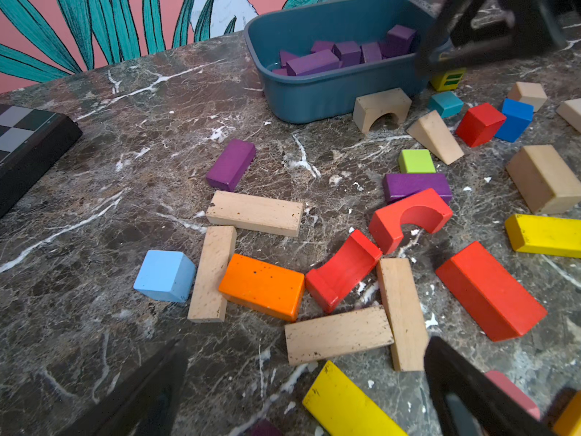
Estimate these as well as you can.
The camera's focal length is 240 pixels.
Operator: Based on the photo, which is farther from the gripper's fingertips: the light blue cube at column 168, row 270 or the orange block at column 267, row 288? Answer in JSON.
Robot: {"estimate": "light blue cube"}
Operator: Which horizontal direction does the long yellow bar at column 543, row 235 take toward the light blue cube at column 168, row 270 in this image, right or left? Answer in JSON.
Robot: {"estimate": "left"}
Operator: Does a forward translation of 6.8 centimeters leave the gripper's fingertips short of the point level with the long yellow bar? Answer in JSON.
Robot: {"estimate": true}
